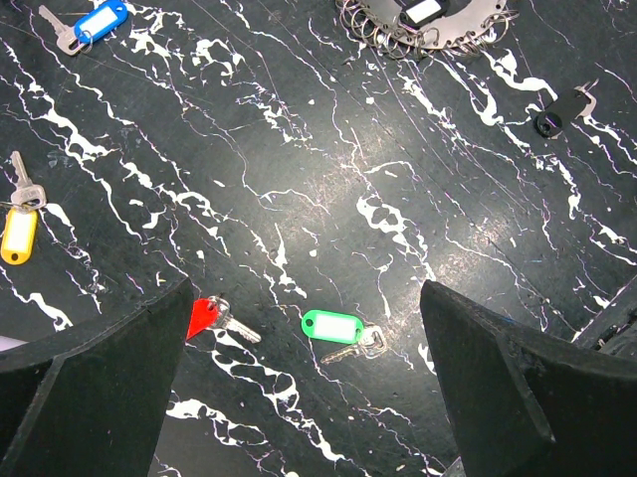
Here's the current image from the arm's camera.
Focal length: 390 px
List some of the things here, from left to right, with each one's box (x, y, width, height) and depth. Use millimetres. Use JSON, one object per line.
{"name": "key with yellow tag", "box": [0, 208, 38, 57], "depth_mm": 310}
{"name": "key with blue tag", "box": [74, 0, 54, 44], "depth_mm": 327}
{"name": "key with red tag", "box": [187, 296, 74, 47], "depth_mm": 308}
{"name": "key with green tag", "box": [302, 310, 62, 34], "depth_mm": 306}
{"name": "round metal key holder", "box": [335, 0, 184, 60], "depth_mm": 328}
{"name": "key with black tag", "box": [534, 81, 62, 57], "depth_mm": 327}

